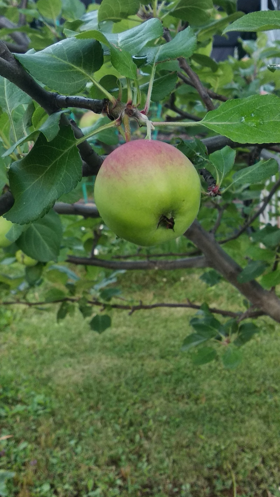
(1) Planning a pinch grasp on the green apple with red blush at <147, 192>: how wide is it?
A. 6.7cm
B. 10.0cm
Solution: A. 6.7cm
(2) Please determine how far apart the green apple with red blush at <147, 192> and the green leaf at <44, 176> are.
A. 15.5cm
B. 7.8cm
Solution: B. 7.8cm
